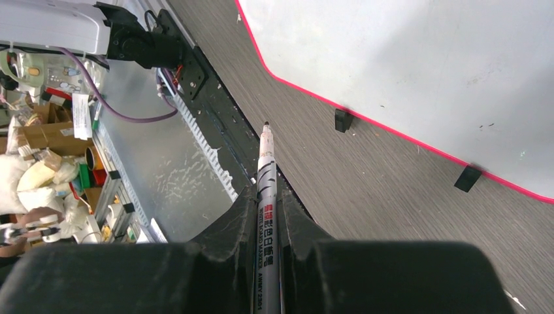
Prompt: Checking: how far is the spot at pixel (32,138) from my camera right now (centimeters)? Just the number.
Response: 261.1

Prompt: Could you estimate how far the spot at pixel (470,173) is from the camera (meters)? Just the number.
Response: 0.249

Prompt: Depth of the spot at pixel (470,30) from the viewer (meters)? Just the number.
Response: 0.166

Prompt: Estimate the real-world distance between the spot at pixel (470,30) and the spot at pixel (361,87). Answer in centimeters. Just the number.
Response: 11.8

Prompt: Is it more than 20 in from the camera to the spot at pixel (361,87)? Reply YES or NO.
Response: NO

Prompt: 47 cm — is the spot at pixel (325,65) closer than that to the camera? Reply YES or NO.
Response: YES

